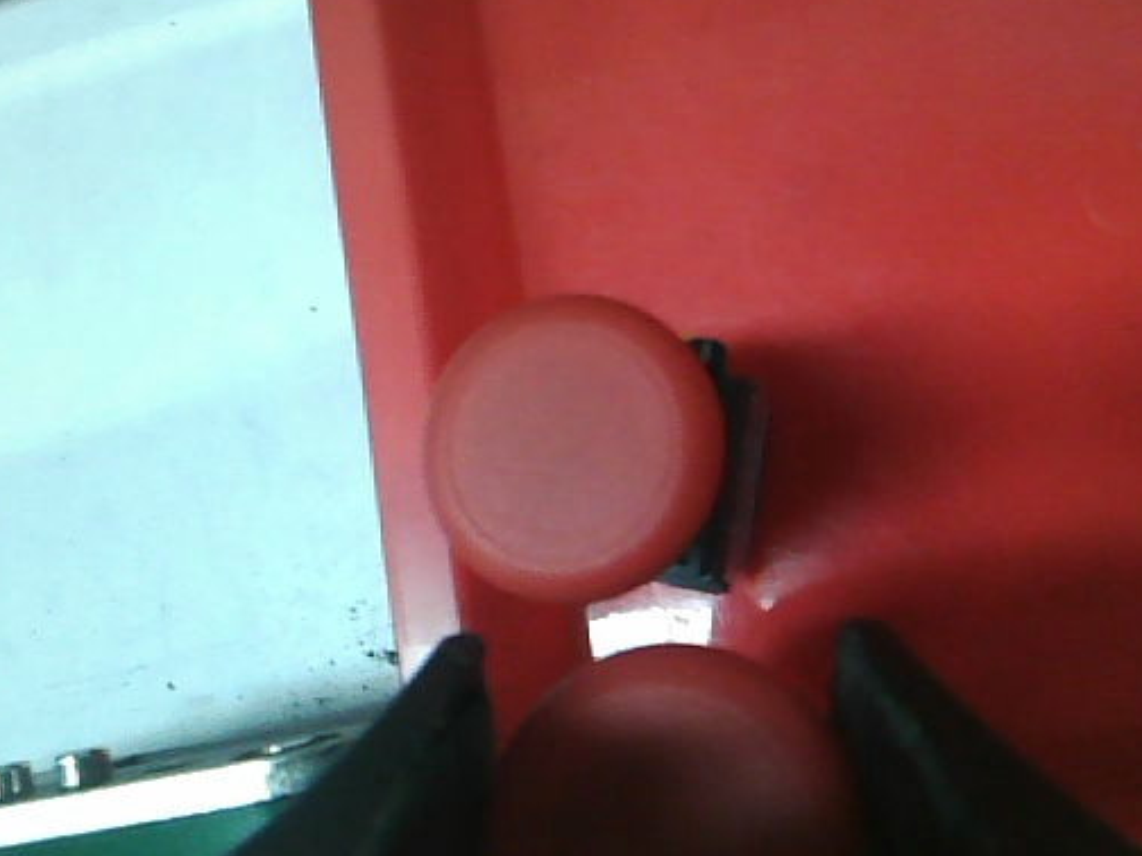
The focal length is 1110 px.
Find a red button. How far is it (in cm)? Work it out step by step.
Pixel: (576, 426)
Opposite edges: (575, 297), (575, 601)
Size in the image = 601 - 297 = 304 px
Physical size ≈ 3.9 cm
Depth = focal length × physical size / size in the image = 1110 × 3.9 / 304 = 14.2 cm
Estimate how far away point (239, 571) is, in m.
0.234
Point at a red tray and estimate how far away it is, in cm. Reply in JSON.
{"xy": [1013, 177], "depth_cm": 20.9}
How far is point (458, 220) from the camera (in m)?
0.213
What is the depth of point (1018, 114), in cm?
21.1
